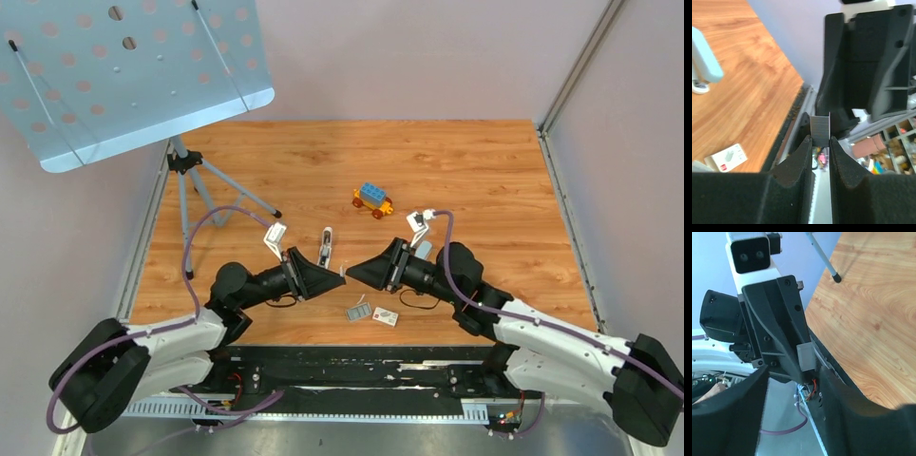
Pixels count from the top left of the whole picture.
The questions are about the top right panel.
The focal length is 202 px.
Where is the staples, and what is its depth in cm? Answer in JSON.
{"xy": [820, 128], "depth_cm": 13.8}
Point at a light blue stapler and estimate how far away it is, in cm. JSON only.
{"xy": [697, 58], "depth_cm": 29.4}
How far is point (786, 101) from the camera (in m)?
0.56
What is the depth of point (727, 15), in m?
0.49
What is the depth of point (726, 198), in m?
0.03
